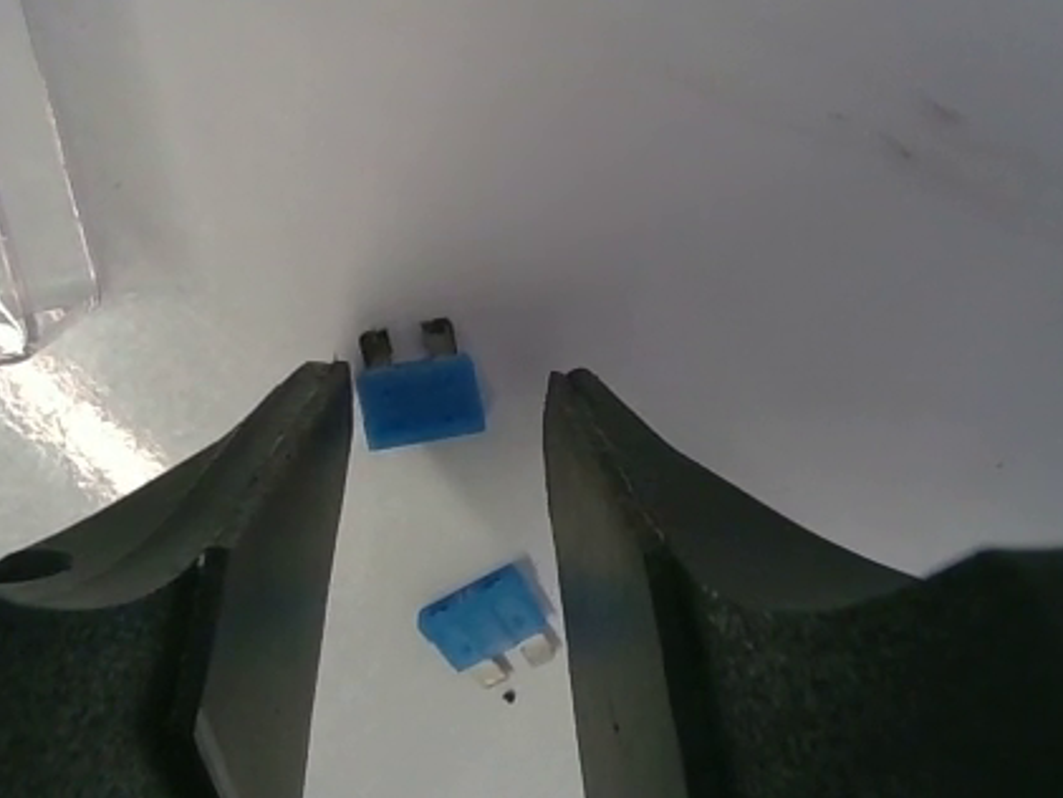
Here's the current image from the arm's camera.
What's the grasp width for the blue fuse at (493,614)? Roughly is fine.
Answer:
2 cm
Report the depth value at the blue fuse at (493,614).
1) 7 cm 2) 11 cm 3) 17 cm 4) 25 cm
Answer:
3
